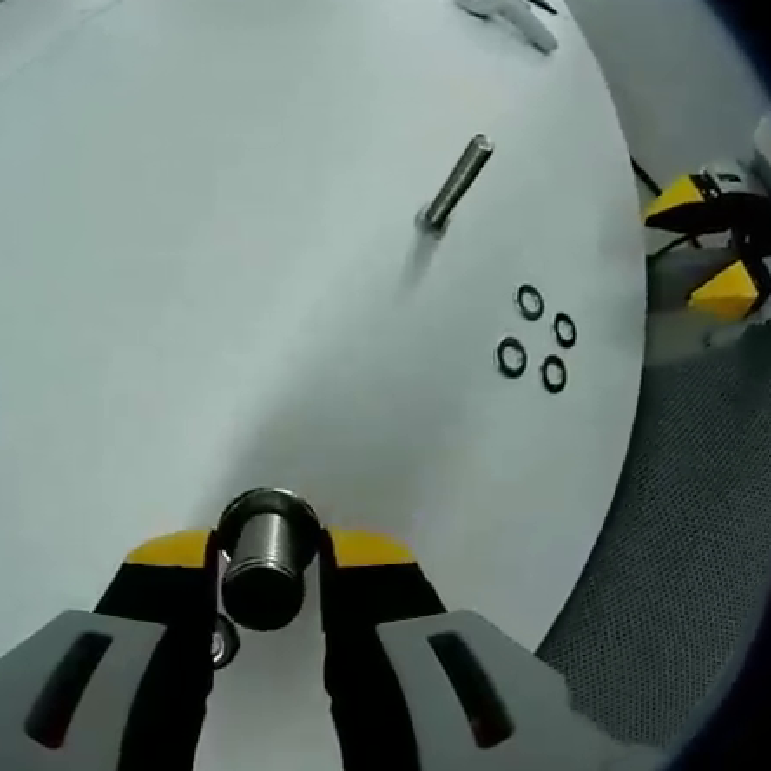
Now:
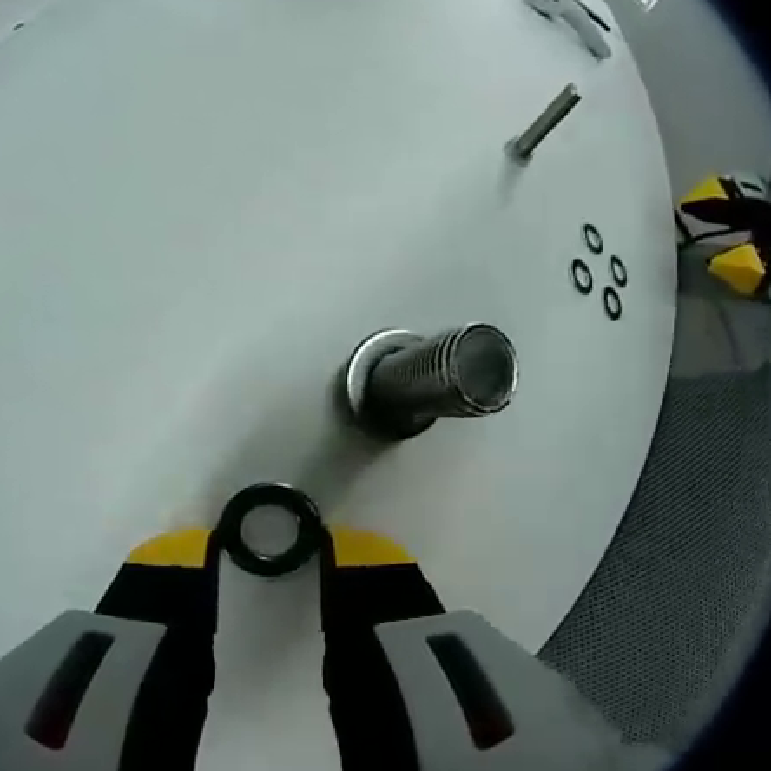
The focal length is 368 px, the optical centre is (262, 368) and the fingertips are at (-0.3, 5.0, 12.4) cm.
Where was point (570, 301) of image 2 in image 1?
[499, 387]
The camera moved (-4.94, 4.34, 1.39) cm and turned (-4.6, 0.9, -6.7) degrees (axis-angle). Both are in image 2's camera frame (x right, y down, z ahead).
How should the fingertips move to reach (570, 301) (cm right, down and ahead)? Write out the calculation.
Match in image 1: (499, 387)
Lens distortion: too large to triangulate
Depth: about 13.3 cm
Right of the camera: about 15.4 cm
Down from the camera: about -3.3 cm
From the fingertips = (right, down, depth) - fingertips = (15.4, -3.3, 13.3) - (-0.3, 5.0, 12.4) = (15.7, -8.3, 0.9) cm
Is that point where the fingertips would close? no
